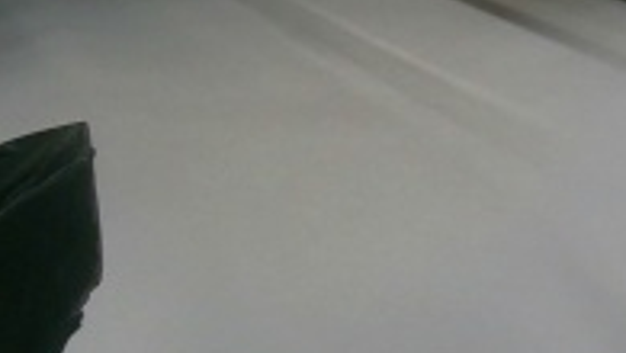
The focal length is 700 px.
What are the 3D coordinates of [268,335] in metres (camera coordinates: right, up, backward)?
(-0.011, -0.042, -0.191)

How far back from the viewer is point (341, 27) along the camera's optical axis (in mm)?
310

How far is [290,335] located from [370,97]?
0.108m

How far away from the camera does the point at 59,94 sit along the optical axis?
29.6 cm

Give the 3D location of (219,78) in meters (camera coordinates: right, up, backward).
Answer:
(-0.038, 0.041, -0.290)

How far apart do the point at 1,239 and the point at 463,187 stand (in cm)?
17.0

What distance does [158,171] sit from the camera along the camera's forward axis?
0.818 feet

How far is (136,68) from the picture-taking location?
0.304m

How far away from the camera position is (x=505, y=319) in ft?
0.599

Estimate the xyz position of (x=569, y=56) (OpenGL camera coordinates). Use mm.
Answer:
(103, 48, -270)

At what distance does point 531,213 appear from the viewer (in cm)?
21.0

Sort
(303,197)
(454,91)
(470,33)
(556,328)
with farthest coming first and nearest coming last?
(470,33)
(454,91)
(303,197)
(556,328)

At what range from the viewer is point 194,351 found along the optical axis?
191mm

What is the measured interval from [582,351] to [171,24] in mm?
237

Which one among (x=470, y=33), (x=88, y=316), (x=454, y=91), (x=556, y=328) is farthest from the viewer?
(x=470, y=33)

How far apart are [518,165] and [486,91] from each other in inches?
1.72

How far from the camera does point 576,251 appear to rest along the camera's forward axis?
0.196 m

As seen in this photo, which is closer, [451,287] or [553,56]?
[451,287]

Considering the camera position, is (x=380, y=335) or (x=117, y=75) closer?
(x=380, y=335)

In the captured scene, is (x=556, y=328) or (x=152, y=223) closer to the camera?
(x=556, y=328)

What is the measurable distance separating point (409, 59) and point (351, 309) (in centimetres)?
12.7

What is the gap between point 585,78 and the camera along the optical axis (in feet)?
0.845

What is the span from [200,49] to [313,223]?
0.410 feet
